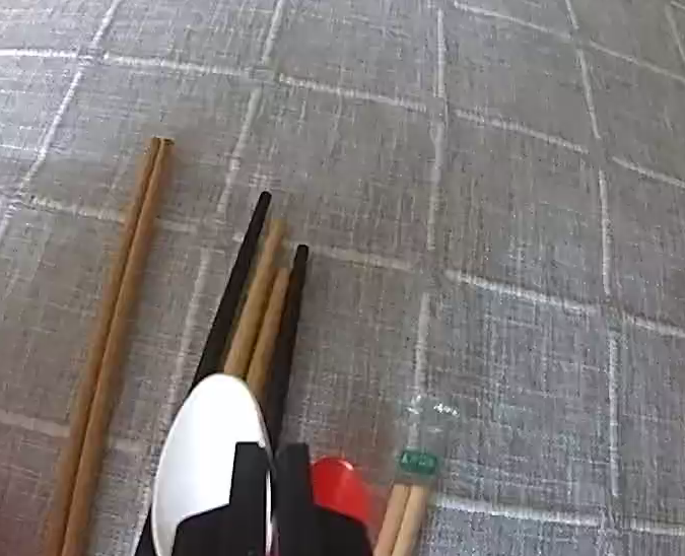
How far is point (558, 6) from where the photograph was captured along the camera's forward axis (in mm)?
283

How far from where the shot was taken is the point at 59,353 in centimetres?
16.9

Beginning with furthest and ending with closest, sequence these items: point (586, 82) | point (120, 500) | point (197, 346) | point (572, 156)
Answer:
point (586, 82), point (572, 156), point (197, 346), point (120, 500)

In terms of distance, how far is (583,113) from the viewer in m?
0.249

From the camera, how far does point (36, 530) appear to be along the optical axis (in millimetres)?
145

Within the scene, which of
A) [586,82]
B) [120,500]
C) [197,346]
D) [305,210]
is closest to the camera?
[120,500]

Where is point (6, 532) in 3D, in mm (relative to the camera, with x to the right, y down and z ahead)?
(-90, 70, 142)

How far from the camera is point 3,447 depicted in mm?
153

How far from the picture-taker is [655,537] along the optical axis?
0.171 m

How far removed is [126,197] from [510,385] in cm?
13.8

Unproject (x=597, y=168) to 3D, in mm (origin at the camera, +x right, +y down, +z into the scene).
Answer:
(103, -44, 235)

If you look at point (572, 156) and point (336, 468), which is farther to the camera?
point (572, 156)

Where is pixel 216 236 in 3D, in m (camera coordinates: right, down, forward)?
(-0.040, -0.013, 0.195)

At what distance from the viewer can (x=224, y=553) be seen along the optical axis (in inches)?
3.36

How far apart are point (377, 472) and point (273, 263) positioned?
0.230ft

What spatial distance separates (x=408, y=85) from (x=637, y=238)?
0.108m

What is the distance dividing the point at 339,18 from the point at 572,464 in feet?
0.642

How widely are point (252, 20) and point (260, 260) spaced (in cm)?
11.4

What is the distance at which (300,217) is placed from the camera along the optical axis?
20.3cm

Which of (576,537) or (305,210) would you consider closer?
(576,537)

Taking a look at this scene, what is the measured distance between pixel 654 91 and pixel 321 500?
0.243 metres

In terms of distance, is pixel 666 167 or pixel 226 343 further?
pixel 666 167

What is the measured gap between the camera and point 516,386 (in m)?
0.188
